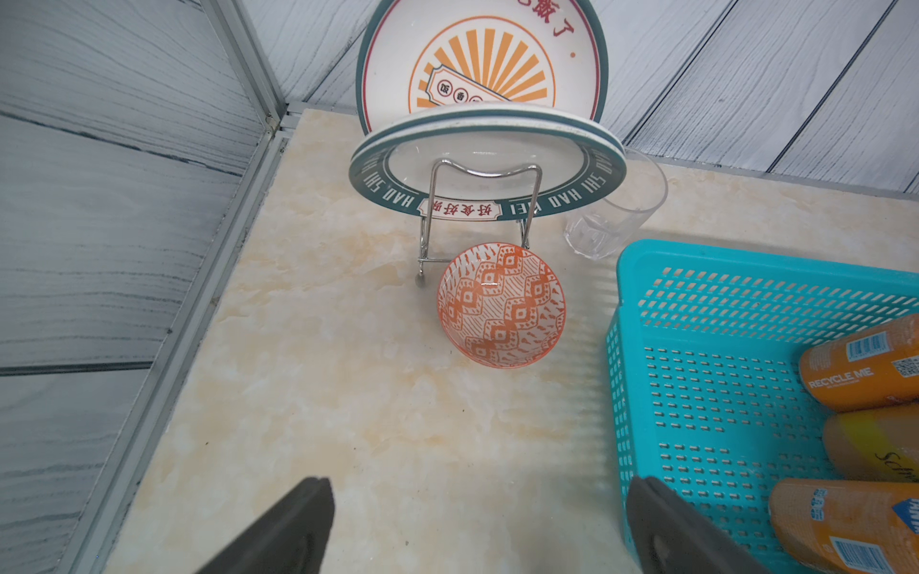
The lateral move that lines the hand up with the basket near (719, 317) is 9.6 inches to the right.
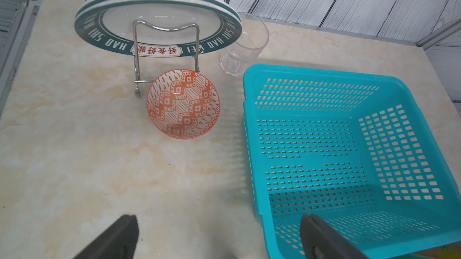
The lateral move that lines the hand up with the teal basket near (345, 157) is 11.1 inches to the right.
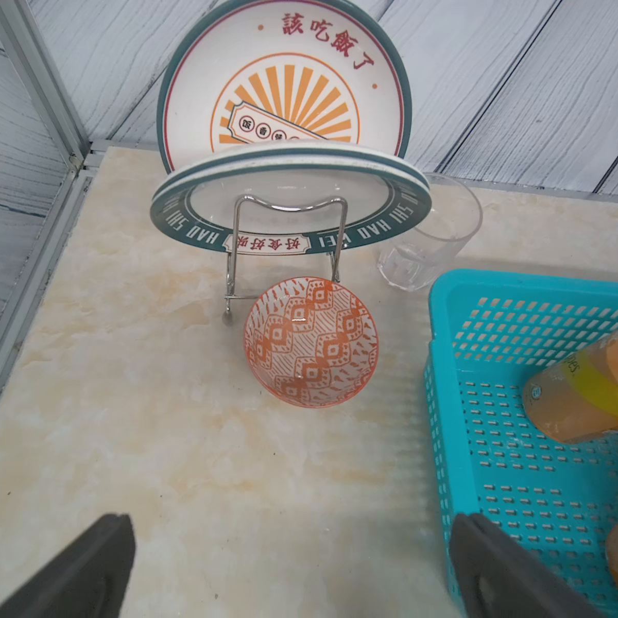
The lateral move that lines the hand up with the orange patterned bowl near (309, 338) is 1.1 inches to the right.
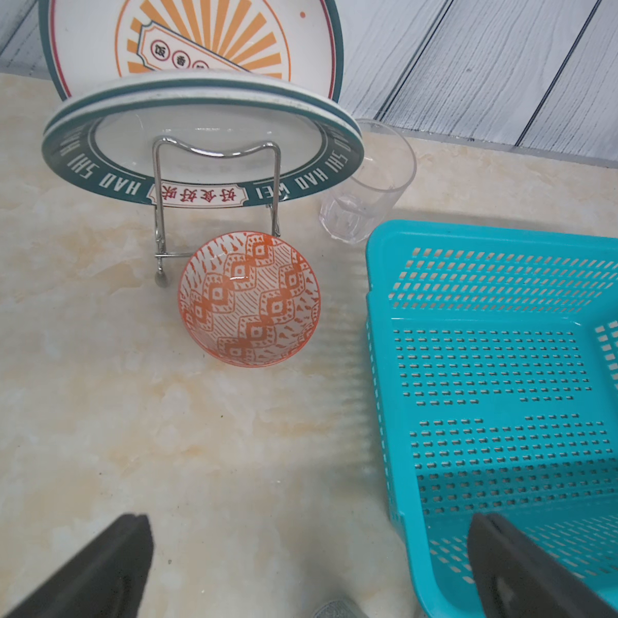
The lateral move that lines the hand up with the patterned bowl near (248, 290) is 1.9 inches to the left.
